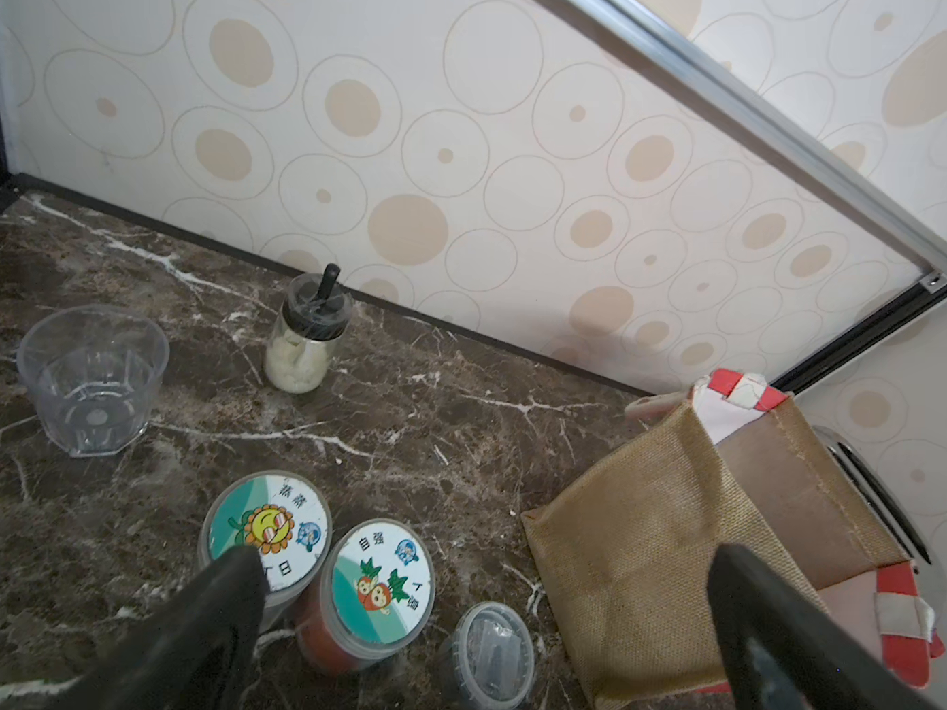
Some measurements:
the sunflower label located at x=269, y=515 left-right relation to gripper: Left.
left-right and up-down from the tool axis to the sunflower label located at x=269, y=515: Left: 151 mm / down: 176 mm.
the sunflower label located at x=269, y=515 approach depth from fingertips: 164 mm.
